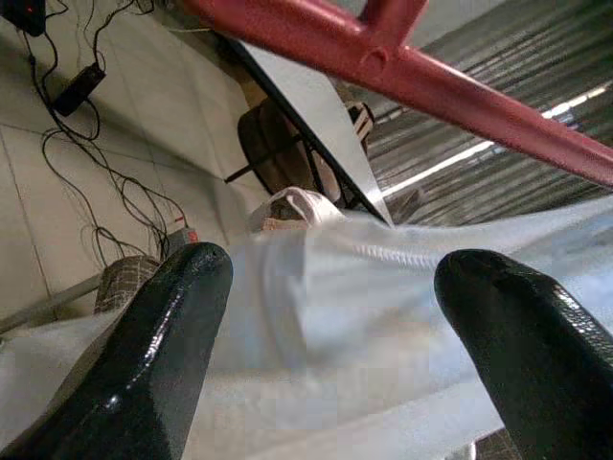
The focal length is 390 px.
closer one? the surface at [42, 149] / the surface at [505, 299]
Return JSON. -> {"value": "surface at [505, 299]"}
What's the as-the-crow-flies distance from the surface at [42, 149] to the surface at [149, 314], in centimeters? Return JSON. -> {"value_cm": 116.6}
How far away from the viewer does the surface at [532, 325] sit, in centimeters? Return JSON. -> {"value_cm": 6.9}
